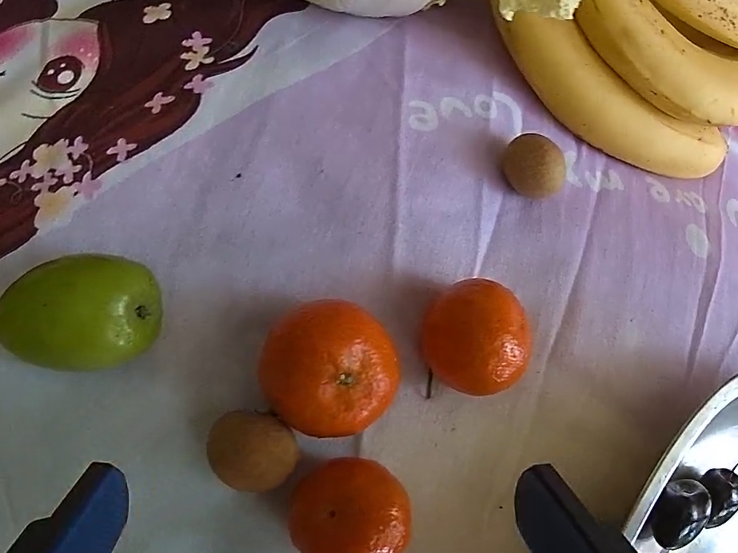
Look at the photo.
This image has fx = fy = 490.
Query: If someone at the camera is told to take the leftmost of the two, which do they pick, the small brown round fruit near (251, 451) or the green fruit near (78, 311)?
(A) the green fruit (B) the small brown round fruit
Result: A
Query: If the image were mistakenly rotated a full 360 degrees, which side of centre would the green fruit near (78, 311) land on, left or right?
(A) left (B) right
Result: A
